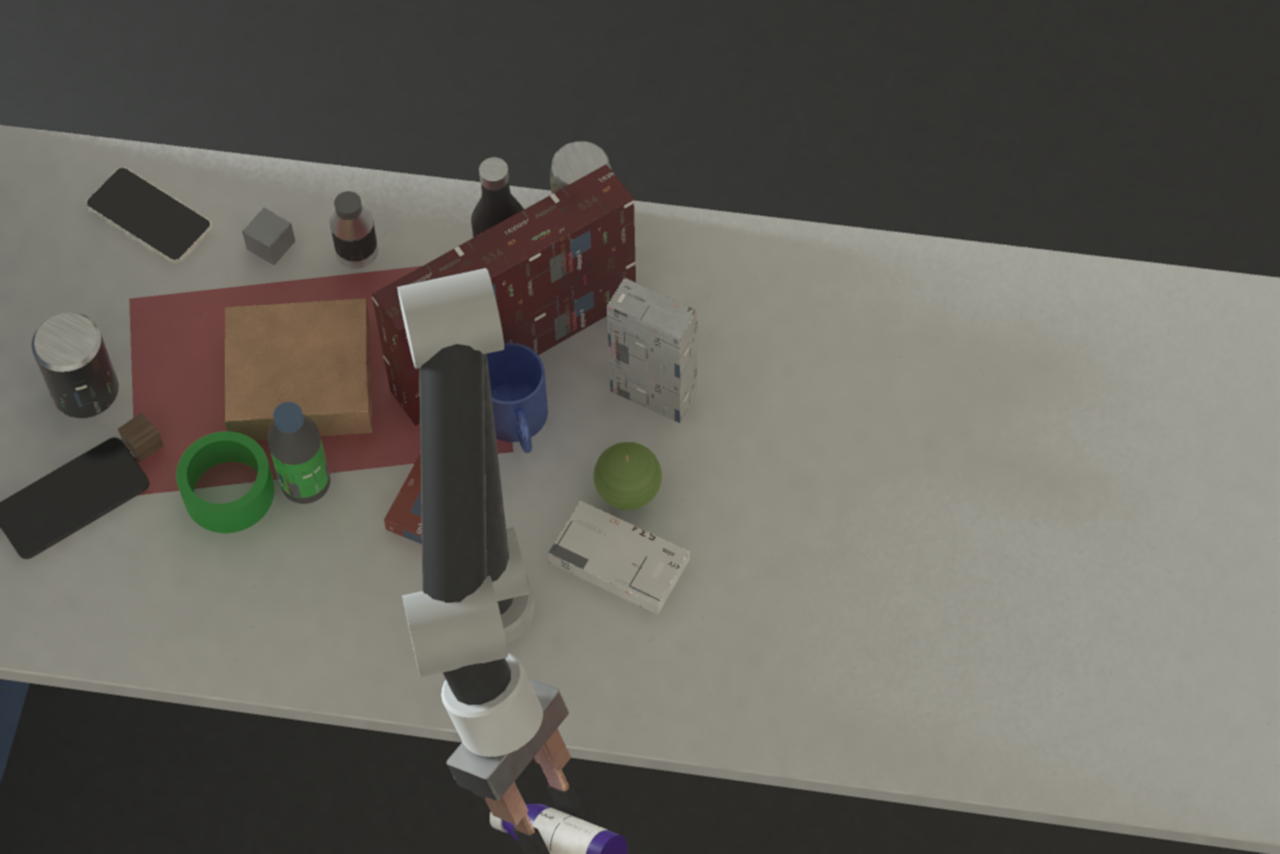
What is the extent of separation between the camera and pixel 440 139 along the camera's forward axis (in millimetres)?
4092

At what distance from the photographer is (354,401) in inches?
110.18

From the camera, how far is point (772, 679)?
2.69 meters

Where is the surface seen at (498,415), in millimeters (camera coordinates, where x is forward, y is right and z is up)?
(2779, -151, 12)

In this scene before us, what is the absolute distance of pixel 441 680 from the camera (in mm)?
2691

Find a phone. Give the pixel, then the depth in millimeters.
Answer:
[71,497], 2790 millimeters

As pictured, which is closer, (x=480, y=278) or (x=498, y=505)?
(x=480, y=278)

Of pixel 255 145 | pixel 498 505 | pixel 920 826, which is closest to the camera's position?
pixel 498 505

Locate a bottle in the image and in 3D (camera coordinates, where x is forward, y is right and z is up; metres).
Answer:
(298, 454), at (2.701, -0.355, -0.029)

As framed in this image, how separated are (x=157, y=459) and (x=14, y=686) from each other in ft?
2.92

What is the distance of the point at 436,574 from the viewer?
2.16 m

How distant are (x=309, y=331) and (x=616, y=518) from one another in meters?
0.40

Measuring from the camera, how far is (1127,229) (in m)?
3.99

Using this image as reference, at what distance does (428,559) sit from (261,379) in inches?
27.90

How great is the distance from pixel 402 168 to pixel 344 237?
1.20 meters

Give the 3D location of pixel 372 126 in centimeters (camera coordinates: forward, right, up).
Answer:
(410.6, -42.2, 47.4)

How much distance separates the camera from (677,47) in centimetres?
417.5

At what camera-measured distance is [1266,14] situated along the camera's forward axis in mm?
4193

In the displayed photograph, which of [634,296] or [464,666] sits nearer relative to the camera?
[464,666]
